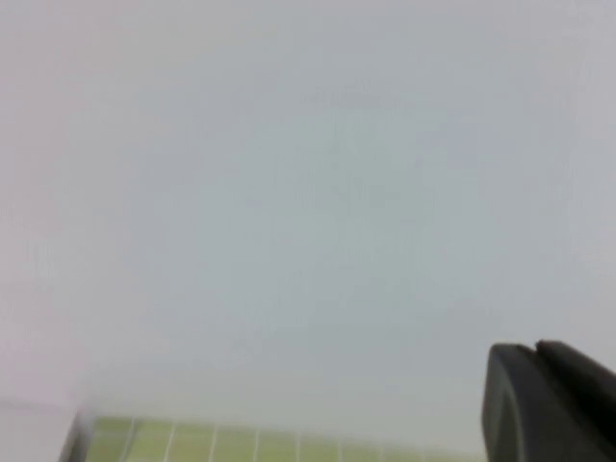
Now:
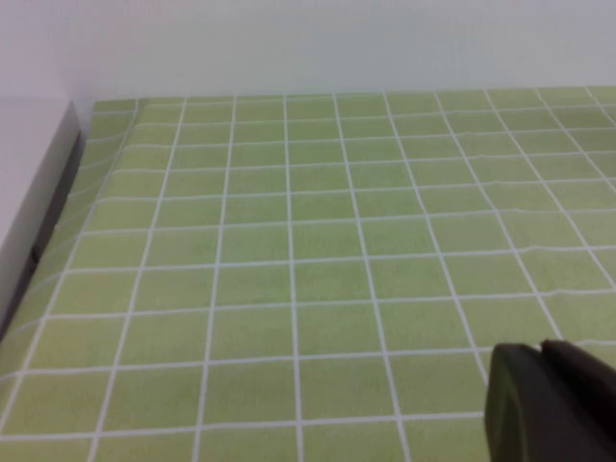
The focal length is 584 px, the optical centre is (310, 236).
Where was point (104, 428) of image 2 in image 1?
out of view
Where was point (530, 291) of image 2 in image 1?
out of view
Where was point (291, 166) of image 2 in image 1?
out of view
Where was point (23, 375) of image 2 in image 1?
out of view
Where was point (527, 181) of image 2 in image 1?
out of view
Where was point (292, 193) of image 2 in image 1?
out of view
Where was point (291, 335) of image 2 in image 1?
out of view
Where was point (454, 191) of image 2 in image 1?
out of view
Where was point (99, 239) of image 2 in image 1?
out of view
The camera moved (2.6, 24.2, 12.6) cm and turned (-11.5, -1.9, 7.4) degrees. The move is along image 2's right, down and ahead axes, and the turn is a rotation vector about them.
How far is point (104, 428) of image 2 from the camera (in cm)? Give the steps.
Match in image 1: out of view, so can't triangulate
Depth ≈ 32.3 cm
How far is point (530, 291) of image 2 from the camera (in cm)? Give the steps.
Match in image 1: out of view, so can't triangulate
Depth ≈ 40.3 cm
